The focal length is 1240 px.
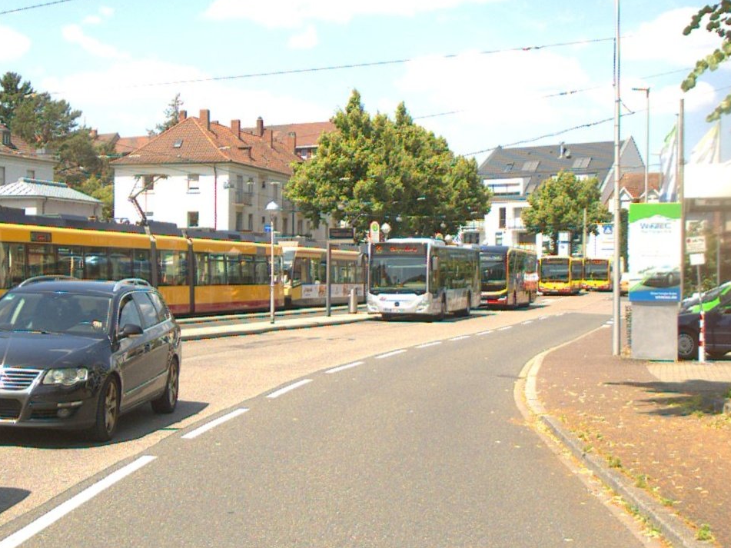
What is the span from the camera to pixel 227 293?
50.5 meters

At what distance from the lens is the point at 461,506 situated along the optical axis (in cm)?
866

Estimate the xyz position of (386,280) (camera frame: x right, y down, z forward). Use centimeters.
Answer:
(80, 27, 4907)

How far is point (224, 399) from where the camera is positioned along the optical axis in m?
16.0

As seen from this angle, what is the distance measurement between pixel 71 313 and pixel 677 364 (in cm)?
1380

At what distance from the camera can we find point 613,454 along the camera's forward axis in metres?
11.0

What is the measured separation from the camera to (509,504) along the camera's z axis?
351 inches

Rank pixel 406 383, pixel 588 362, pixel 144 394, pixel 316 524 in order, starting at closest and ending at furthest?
pixel 316 524
pixel 144 394
pixel 406 383
pixel 588 362

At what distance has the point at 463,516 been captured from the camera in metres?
8.34

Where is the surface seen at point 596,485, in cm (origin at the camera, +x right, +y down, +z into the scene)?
(180, 159, 1001)

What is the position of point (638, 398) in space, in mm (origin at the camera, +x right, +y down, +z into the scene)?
(3596, 1574, 16960)

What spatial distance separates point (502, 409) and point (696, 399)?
2.42 m

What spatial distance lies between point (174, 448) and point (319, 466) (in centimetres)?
160

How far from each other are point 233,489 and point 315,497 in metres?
0.69

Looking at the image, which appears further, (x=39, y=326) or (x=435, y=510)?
(x=39, y=326)

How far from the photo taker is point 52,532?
287 inches

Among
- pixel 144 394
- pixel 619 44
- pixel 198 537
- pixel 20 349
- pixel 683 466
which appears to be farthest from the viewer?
pixel 619 44

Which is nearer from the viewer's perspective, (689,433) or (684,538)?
(684,538)

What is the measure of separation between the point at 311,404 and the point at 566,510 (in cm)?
714

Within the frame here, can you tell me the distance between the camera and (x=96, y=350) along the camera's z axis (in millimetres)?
11717

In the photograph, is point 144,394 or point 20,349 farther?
point 144,394

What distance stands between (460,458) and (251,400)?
5211mm

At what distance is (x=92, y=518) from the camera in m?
7.76
